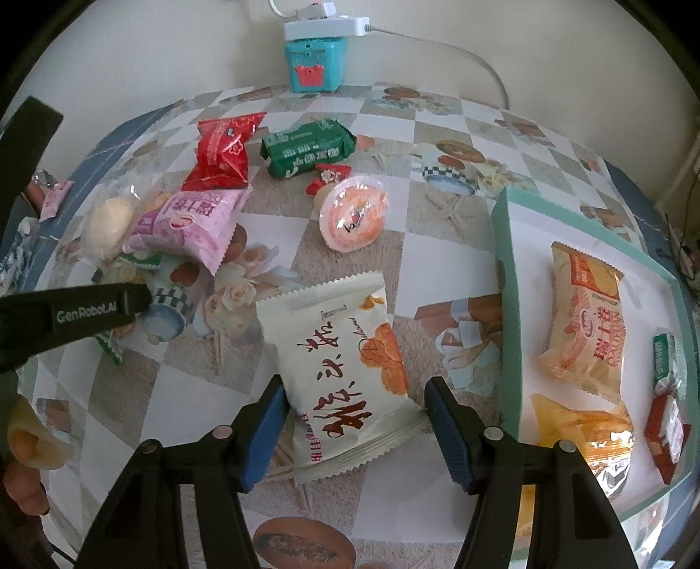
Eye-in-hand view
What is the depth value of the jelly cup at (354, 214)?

Around 15.0 cm.

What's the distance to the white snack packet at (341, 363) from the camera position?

Around 10.9 cm.

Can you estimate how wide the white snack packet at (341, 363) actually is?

Around 5.1 cm.

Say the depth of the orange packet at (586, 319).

Around 11.1 cm.

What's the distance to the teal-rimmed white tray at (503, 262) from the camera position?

Around 15.2 cm.

